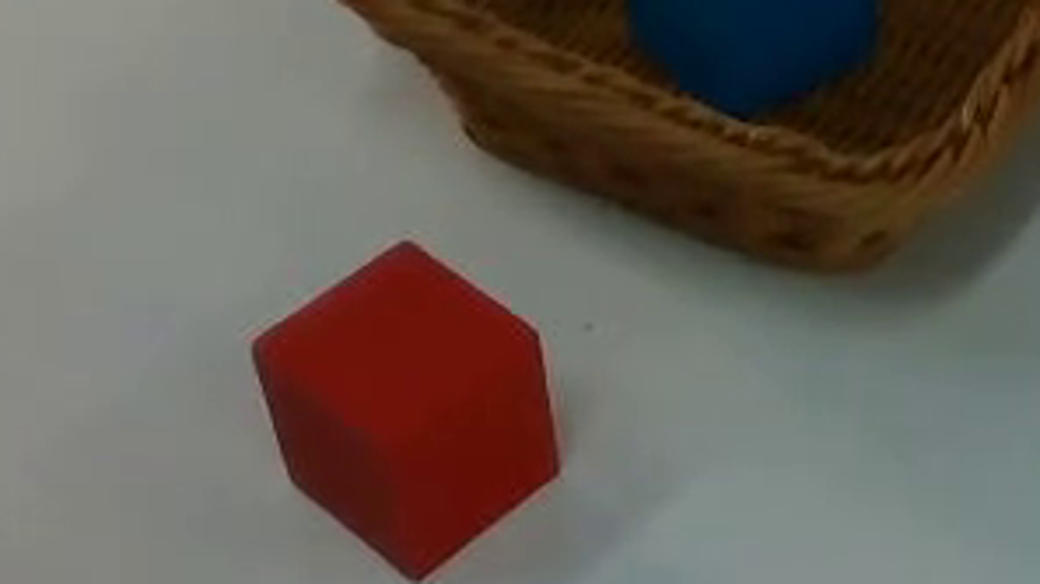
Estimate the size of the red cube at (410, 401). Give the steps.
Real size ≈ 6.6 cm
Edge pixels: (333, 289), (494, 521)
Apparent size = √((494 − 333)² + (521 − 289)²) = 282 px
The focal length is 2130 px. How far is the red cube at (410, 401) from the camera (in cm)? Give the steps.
Depth = focal length × real size ÷ apparent size = 2130 × 6.6 ÷ 282 = 49.9 cm
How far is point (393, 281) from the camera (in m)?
0.50
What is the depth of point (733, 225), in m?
0.55
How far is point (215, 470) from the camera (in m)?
0.53
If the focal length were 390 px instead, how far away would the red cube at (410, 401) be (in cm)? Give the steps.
Depth = focal length × real size ÷ apparent size = 390 × 6.6 ÷ 282 = 9.1 cm
